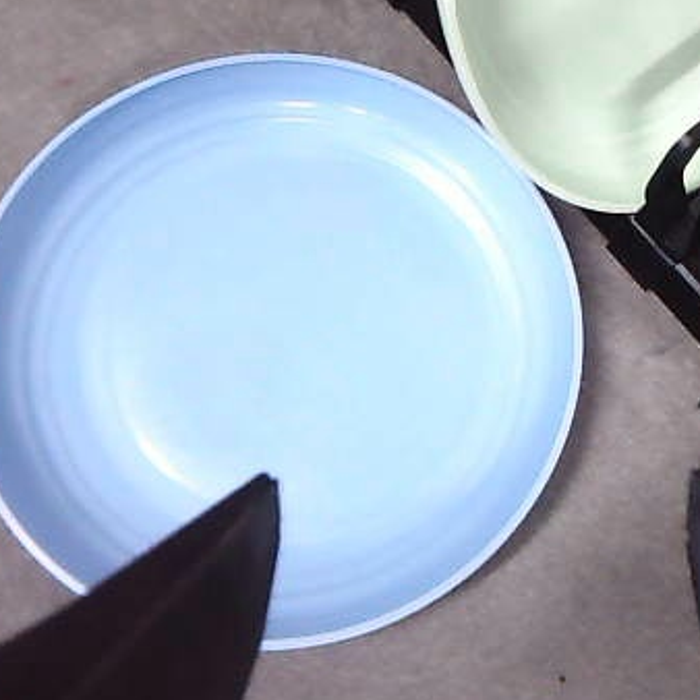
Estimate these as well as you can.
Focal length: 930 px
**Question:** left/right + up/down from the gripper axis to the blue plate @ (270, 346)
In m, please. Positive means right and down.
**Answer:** (-0.074, 0.067)

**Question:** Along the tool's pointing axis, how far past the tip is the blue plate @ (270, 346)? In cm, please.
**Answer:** 18.9

